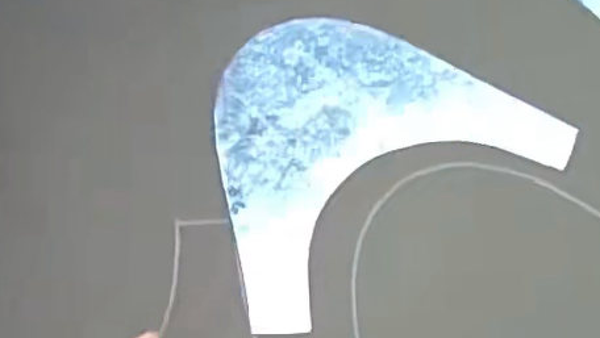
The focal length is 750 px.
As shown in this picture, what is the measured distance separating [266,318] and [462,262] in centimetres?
15.5

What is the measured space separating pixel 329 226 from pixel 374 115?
0.118 m

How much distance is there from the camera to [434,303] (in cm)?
55.6

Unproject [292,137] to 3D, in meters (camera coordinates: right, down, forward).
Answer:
(-0.006, -0.028, 0.658)

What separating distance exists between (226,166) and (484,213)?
0.722 feet

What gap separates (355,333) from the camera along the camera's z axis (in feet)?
1.807

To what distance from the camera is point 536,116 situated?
0.631 metres

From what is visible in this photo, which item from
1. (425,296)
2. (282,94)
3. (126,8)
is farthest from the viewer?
(126,8)

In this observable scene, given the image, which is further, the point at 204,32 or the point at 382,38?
the point at 204,32

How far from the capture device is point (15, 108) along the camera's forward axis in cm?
71.6

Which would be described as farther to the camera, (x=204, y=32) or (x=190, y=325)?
(x=204, y=32)

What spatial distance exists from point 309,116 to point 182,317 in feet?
0.692

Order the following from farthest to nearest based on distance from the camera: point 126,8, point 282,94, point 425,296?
point 126,8
point 282,94
point 425,296

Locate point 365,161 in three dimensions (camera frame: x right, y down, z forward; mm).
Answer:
(55, -7, 633)

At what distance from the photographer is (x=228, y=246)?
607 millimetres

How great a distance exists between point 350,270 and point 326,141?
0.412 feet

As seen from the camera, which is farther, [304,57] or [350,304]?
[304,57]

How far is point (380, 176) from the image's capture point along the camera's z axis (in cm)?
62.2

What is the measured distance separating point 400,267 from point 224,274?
0.139 metres

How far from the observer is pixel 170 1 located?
0.788 metres

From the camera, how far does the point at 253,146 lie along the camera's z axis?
657 mm

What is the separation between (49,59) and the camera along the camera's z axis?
0.746 metres

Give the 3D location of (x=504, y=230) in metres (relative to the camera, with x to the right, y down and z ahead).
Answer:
(0.159, 0.048, 0.576)
